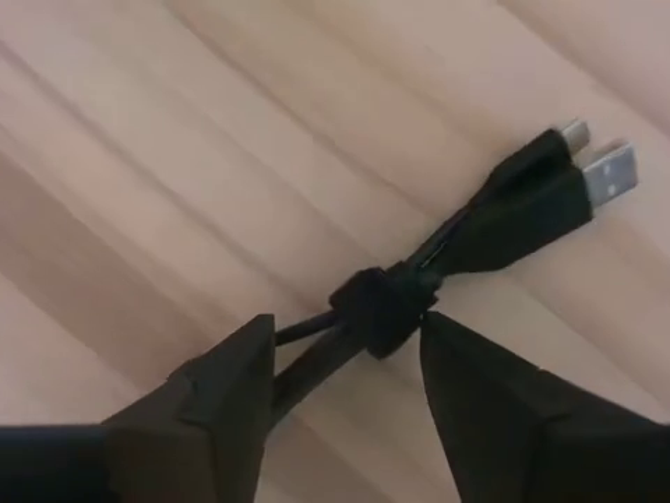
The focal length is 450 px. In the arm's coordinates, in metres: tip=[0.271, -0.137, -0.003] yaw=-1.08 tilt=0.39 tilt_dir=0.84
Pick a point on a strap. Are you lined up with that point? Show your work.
Strap: at (376, 310)
Going straight down, the gripper lands at: (353, 330)
Offset right in the image ≈ 0.006 m
Offset up in the image ≈ 0.005 m
Image right, in the arm's axes = (cos(yaw), sin(yaw)) = (cos(-1.08), sin(-1.08)) = (0.471, -0.882)
Image up, in the arm's axes = (-sin(yaw), cos(yaw)) = (0.882, 0.471)
Move = offset right × image right + offset up × image up = 0.006 × (0.471, -0.882) + 0.005 × (0.882, 0.471) = (0.007, -0.003) m
Goal = tip + move = (0.271, -0.137) + (0.007, -0.003) = (0.278, -0.140) m
Distance to move = √(0.007² + (-0.003)²) = 0.008 m
Lined up (within 0.02 m)? 0.008 < 0.02, so yes
